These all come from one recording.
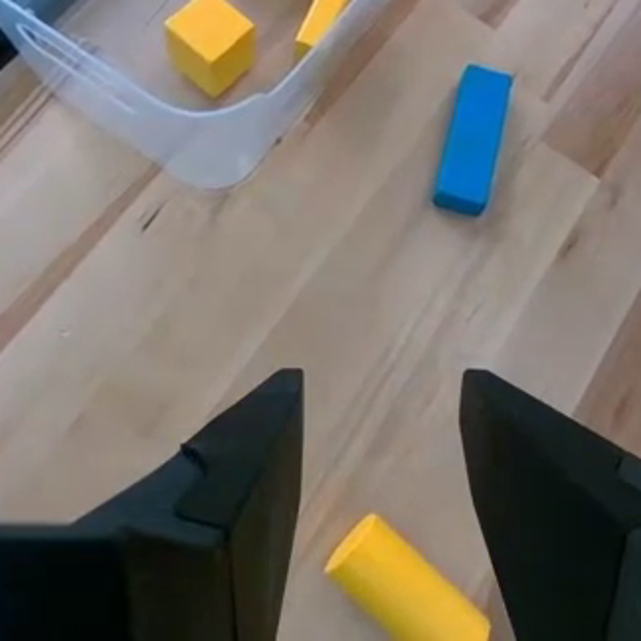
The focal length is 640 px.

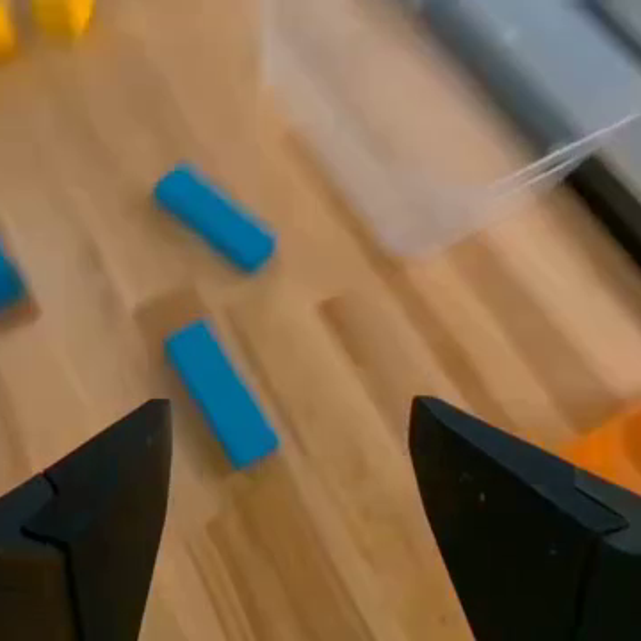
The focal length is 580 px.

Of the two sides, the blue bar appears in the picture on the left.
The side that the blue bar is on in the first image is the right.
